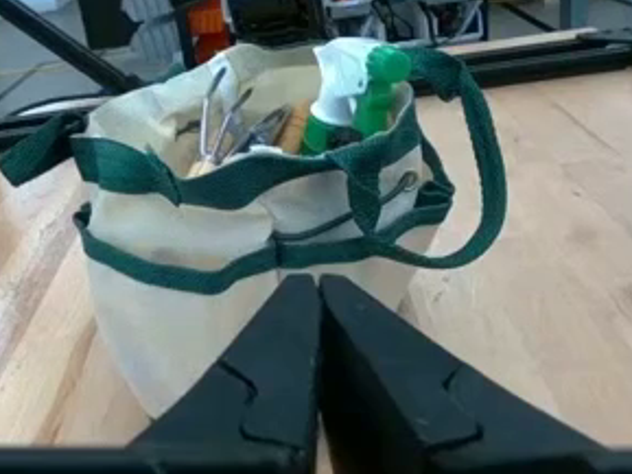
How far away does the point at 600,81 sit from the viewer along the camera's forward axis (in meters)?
0.71

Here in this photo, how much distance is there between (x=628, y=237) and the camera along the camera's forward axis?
45.4 centimetres

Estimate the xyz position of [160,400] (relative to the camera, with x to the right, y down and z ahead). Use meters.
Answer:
(-0.067, 0.070, 0.303)

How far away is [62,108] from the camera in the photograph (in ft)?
2.66

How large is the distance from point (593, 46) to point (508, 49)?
8.5 cm

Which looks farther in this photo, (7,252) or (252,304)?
(7,252)

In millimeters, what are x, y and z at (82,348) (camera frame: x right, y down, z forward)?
(-136, 65, 405)

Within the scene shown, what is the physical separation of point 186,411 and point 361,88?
0.26 metres

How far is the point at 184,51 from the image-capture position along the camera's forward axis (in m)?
2.68

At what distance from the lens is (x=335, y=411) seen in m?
0.09

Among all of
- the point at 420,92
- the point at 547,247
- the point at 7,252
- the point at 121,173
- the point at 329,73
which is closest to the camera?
the point at 121,173

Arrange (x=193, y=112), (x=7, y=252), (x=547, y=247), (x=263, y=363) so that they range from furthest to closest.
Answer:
(x=7, y=252) > (x=547, y=247) > (x=193, y=112) > (x=263, y=363)

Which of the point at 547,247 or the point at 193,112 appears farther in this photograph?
the point at 547,247

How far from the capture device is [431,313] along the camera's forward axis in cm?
40.5

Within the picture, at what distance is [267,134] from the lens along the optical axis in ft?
1.24

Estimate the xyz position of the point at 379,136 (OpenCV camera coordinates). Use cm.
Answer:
(2.3, -3.8, 26.8)

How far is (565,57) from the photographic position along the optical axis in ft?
2.44

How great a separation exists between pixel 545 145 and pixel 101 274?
0.43 metres

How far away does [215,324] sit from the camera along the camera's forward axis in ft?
0.90

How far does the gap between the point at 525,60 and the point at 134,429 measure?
1.911 feet

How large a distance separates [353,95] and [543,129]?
13.96 inches

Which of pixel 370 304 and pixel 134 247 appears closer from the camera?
pixel 370 304

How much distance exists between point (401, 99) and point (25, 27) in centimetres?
53.3
